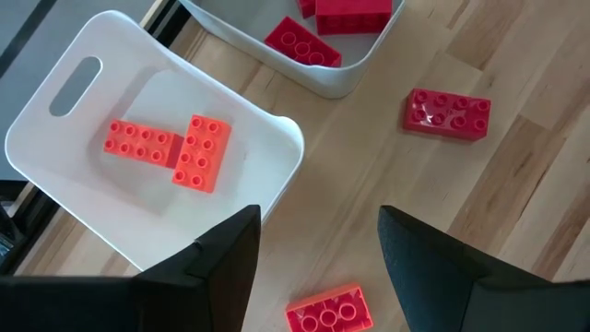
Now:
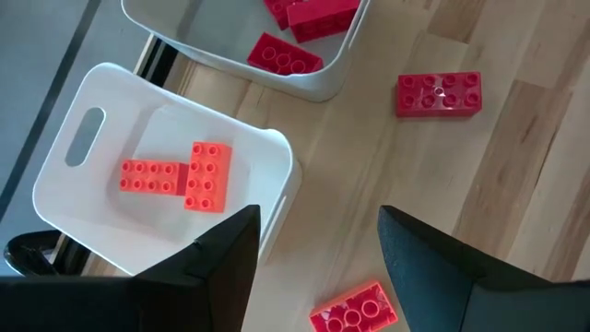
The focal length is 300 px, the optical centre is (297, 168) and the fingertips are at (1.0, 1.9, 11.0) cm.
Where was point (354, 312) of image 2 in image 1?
[331, 313]
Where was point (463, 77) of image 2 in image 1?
[474, 102]
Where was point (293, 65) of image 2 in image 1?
[312, 55]
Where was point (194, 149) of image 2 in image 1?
[193, 122]
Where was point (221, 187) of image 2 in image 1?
[215, 167]
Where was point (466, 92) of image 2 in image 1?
[474, 118]
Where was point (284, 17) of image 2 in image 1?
[310, 5]
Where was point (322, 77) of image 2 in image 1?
[345, 74]
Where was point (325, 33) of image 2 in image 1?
[348, 31]
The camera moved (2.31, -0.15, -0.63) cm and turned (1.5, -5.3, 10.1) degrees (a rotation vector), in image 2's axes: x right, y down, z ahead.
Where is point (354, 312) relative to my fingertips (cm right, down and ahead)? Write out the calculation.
Match in image 1: (331, 313)
Lens distortion: small
Without the rotation = (331, 313) rotated by (-1.5, 5.3, -10.1) degrees = (387, 315)
Parallax in x = 387 - 354 = 33 px
Pixels from centre = 387 - 297 = 90 px
Depth = (focal length * move right - pixels from centre * move ahead) / parallax = (300 * 2.31 - 90 * (-0.63)) / 33 = (693 - (-56.7)) / 33 = 749.7 / 33 = 22.7 cm
Right of the camera = (x - centre x) * depth / focal length = (354 - 297) * 22.7 / 300 = 4.3 cm
Down from the camera = (y - centre y) * depth / focal length = (312 - 168) * 22.7 / 300 = 10.9 cm
From the fingertips = (right, down, depth) - fingertips = (4.3, 10.9, 22.7) - (1.0, 1.9, 11.0) = (3.3, 9.0, 11.7) cm
Is that point where the fingertips would close? no
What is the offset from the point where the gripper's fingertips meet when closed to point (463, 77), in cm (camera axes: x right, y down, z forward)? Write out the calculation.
Match in image 1: (474, 102)
Lens distortion: small
Without the rotation = (474, 102) rotated by (-1.5, 5.3, -10.1) degrees = (497, 72)
Parallax in x = 497 - 463 = 34 px
Pixels from centre = 497 - 297 = 200 px
Depth = (focal length * move right - pixels from centre * move ahead) / parallax = (300 * 2.31 - 200 * (-0.63)) / 34 = (693 - (-126)) / 34 = 819 / 34 = 24.1 cm
Right of the camera ~ 13.5 cm
Down from the camera ~ -7.5 cm
From the fingertips = (right, down, depth) - fingertips = (13.5, -7.5, 24.1) - (1.0, 1.9, 11.0) = (12.5, -9.4, 13.1) cm
Is that point where the fingertips would close? no
